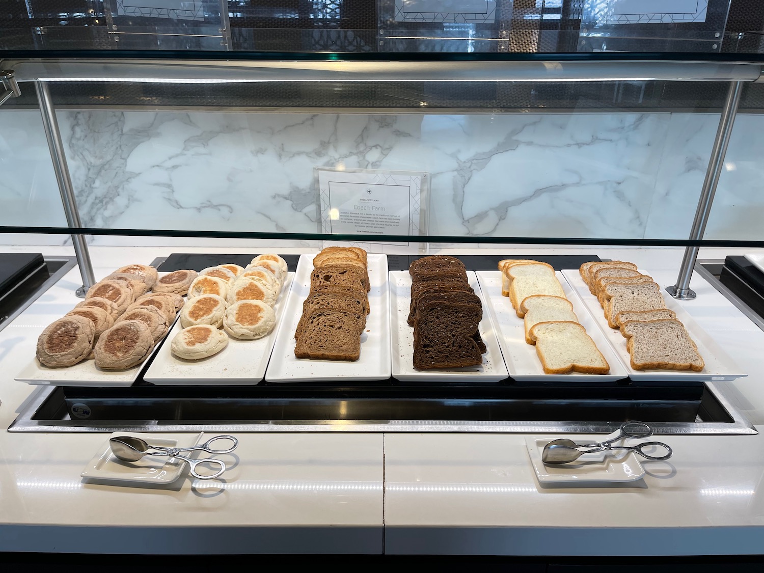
Q: Identify the larger of the whole wheat english muffin at 124,345 and the serving tongs at 626,431.
[a] the serving tongs
[b] the whole wheat english muffin
A: a
Q: Report the longest visible dimension of the white english muffin at 198,342.
[a] 9.1 cm
[b] 5.5 cm
[c] 3.3 cm
A: a
Q: In terms of distance to the camera, which is greater: the white rectangular serving platter at 695,331 or the serving tongs at 626,431?
[a] the white rectangular serving platter
[b] the serving tongs
A: a
